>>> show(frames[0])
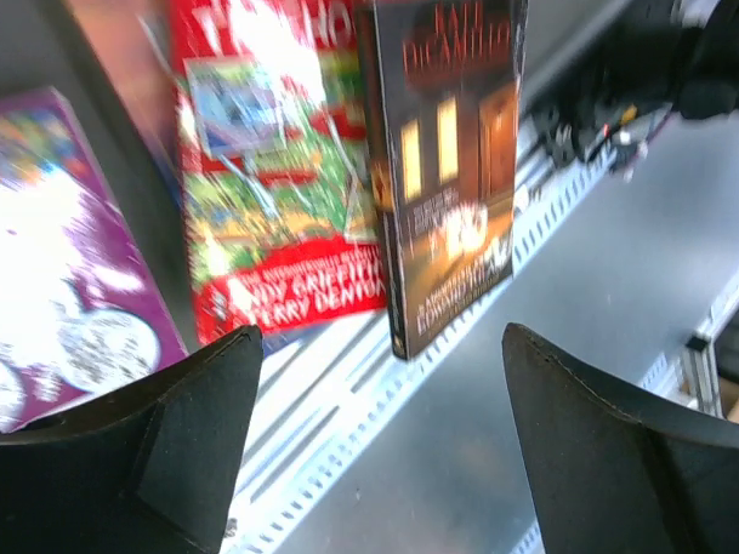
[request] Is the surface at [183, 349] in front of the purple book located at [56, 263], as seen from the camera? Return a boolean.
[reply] False
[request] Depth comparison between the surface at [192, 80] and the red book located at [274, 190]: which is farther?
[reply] red book located at [274, 190]
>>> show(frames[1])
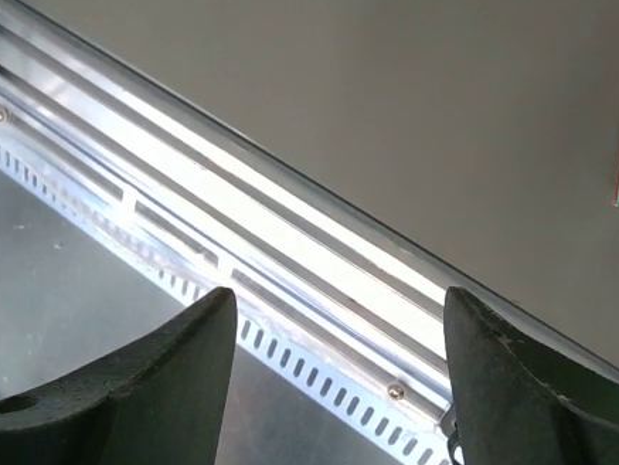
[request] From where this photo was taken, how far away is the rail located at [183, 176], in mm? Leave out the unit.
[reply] 361
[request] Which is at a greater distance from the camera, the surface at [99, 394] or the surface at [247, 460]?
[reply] surface at [247, 460]
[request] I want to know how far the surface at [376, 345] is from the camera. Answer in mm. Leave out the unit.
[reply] 327
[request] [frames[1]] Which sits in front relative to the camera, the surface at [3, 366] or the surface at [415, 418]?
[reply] surface at [415, 418]
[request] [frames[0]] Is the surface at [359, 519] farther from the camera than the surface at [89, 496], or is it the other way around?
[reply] surface at [359, 519]
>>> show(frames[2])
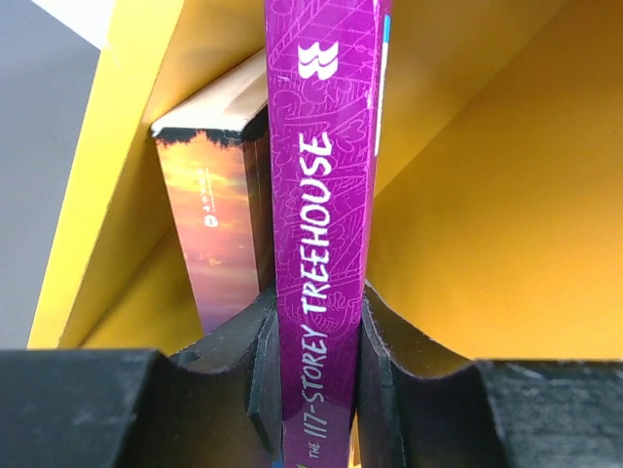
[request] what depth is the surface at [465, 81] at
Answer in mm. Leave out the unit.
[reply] 275
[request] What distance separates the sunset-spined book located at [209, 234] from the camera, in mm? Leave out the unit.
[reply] 113
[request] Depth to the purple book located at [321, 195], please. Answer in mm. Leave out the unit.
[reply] 87
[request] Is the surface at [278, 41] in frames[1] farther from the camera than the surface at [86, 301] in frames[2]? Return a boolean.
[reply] True
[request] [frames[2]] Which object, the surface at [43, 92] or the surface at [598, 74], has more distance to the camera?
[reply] surface at [43, 92]
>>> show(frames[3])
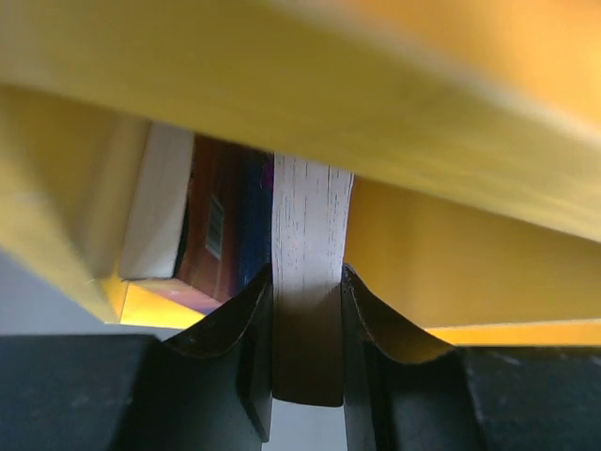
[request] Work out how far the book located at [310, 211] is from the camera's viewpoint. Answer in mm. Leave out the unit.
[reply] 114
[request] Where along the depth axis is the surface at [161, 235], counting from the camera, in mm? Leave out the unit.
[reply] 155
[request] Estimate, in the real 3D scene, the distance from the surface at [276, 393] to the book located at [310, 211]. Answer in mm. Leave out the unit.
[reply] 62
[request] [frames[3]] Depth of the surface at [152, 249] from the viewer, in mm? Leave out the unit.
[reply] 153
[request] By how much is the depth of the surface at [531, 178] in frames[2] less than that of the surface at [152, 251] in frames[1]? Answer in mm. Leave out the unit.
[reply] 218
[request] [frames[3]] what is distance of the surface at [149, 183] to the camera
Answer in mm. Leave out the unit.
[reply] 161
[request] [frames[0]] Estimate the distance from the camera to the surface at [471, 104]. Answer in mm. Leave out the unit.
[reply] 268
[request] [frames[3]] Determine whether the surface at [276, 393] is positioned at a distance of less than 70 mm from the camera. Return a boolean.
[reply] False
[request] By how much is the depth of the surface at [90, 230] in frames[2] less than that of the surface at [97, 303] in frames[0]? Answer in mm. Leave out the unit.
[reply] 109
